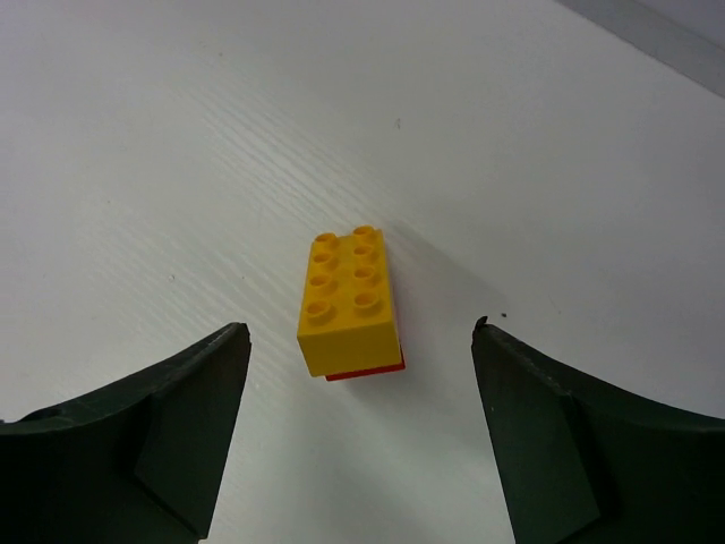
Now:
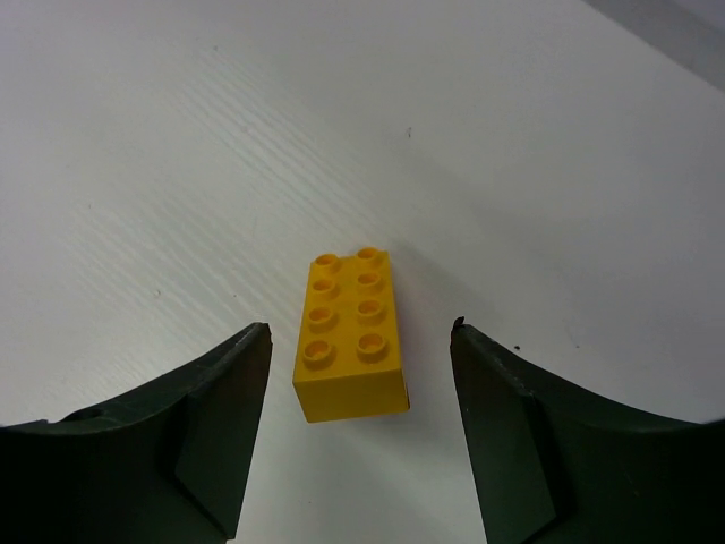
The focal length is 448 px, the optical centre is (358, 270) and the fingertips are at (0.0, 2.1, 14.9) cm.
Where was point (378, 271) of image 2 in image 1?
[373, 245]
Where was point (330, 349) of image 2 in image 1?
[329, 307]
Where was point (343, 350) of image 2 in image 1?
[341, 309]
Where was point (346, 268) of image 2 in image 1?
[343, 244]
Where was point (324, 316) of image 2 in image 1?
[324, 282]
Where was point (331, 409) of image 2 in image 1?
[331, 361]
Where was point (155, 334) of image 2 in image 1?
[171, 316]
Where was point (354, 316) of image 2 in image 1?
[350, 281]
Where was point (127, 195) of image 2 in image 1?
[141, 189]
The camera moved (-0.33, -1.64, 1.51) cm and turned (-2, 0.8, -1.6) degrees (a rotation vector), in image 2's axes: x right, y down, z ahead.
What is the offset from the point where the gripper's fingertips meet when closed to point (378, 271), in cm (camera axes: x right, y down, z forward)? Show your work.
Same point in image 1: (373, 245)
Lens distortion: small
With the camera's turn undone = (373, 245) rotated by (2, -0.8, 1.6) degrees = (368, 230)
Parallax in y = 230 - 271 = -41 px
Pixels from centre = 230 - 270 = -40 px
Depth = (focal length * move down - pixels from centre * move ahead) / parallax = (448 * (-1.64) - (-40) * 1.51) / (-41) = (-734.72 - (-60.4)) / (-41) = -674.32 / (-41) = 16.4 cm
Right of the camera = (x - centre x) * depth / focal length = (378 - 358) * 16.4 / 448 = 0.7 cm
Down from the camera = (y - centre y) * depth / focal length = (271 - 270) * 16.4 / 448 = 0.0 cm
Offset = (right, down, depth) - fingertips = (0.7, 0.0, 16.4) - (0.0, 2.1, 14.9) = (0.7, -2.1, 1.5) cm
Between the fingers? no
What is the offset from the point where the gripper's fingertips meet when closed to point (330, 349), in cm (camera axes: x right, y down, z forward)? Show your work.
Same point in image 1: (329, 307)
Lens distortion: small
With the camera's turn undone = (329, 307) rotated by (2, -0.8, 1.6) degrees = (322, 290)
Parallax in y = 290 - 349 = -59 px
Pixels from centre = 290 - 270 = 20 px
Depth = (focal length * move down - pixels from centre * move ahead) / parallax = (448 * (-1.64) - 20 * 1.51) / (-59) = (-734.72 - 30.2) / (-59) = -764.92 / (-59) = 13.0 cm
Right of the camera = (x - centre x) * depth / focal length = (330 - 358) * 13.0 / 448 = -0.8 cm
Down from the camera = (y - centre y) * depth / focal length = (349 - 270) * 13.0 / 448 = 2.3 cm
Offset = (right, down, depth) - fingertips = (-0.8, 2.3, 13.0) - (0.0, 2.1, 14.9) = (-0.8, 0.2, -1.9) cm
Between the fingers? maybe
